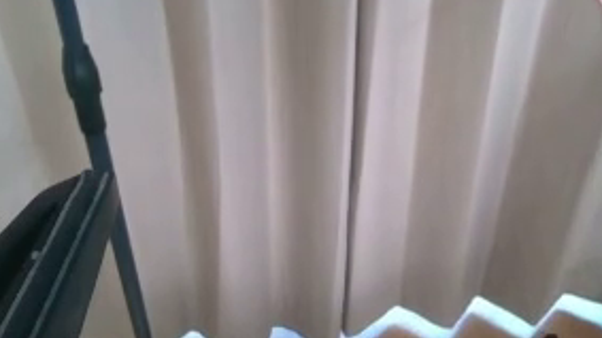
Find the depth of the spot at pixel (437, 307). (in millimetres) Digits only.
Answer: 1395
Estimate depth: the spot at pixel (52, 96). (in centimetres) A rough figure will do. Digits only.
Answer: 100
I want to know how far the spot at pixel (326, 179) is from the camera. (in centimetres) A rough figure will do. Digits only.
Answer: 111
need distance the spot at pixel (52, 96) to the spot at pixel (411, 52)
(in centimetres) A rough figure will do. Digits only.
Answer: 51
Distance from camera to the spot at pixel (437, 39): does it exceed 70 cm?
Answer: yes
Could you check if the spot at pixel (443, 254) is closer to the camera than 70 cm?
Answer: no
